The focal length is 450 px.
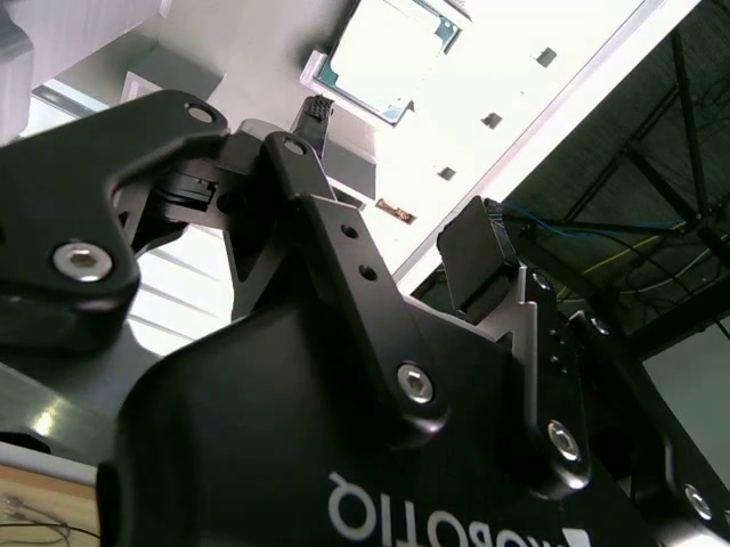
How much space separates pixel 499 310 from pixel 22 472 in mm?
1076

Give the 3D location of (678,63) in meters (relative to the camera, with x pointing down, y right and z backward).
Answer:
(-0.427, 0.644, -0.912)

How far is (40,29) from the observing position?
0.393 feet

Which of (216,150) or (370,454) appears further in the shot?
(216,150)

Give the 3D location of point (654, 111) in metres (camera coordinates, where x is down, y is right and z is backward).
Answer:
(-0.370, 0.670, -1.027)

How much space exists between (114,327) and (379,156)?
22.1cm

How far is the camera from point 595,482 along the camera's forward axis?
0.085 meters

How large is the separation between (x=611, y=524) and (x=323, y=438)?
57mm

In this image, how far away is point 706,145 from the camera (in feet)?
3.593

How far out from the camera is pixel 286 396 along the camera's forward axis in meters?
0.066

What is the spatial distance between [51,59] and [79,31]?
2.0cm

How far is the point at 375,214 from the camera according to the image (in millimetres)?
296

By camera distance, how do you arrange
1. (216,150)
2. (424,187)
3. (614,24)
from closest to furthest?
1. (216,150)
2. (614,24)
3. (424,187)

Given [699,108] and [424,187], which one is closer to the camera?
[424,187]

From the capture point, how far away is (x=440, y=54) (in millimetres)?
214

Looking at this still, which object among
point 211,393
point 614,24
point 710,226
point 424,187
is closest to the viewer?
point 211,393

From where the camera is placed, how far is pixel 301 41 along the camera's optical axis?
8.69 inches

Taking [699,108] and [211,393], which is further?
[699,108]

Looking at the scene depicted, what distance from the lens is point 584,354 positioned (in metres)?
0.117

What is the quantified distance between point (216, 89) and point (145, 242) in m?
0.156

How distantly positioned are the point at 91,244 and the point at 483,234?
107mm

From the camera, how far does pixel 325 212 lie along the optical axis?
93mm

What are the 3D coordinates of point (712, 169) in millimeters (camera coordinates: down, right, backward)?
(-262, 890, -1136)
